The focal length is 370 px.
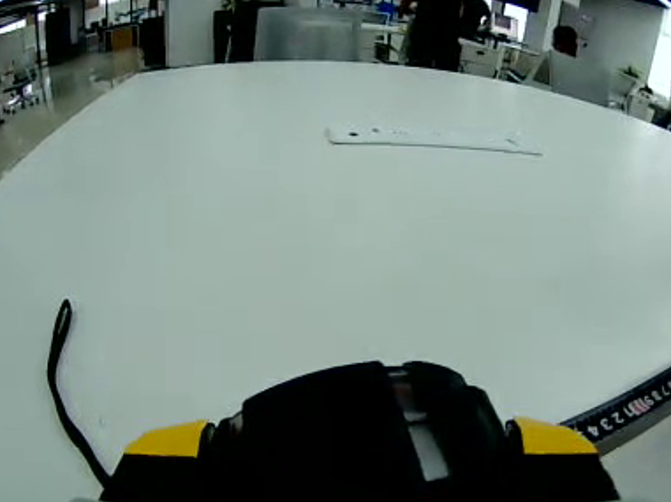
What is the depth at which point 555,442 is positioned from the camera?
7.9 centimetres

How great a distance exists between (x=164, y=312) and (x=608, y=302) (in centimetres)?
29.9

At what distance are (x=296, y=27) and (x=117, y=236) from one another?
4.666 feet

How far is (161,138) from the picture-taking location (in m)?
0.41

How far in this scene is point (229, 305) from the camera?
0.20 meters

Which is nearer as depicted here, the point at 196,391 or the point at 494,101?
the point at 196,391

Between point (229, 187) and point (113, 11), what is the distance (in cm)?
613.3

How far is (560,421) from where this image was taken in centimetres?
14.5

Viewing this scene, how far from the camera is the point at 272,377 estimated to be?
16.8 cm

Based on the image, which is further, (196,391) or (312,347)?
(312,347)

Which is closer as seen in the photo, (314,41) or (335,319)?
(335,319)

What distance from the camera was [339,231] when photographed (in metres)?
0.27

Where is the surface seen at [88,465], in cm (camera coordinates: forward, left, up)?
(11.7, 11.3, -9.3)

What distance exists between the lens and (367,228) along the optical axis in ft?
0.89

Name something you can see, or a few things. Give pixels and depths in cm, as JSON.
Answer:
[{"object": "black tape measure case", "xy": [358, 471], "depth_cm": 6.2}]

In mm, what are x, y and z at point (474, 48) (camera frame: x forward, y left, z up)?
(2828, -1211, 1852)

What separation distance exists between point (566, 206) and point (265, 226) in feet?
0.97

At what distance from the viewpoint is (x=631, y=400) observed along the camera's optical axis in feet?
0.47
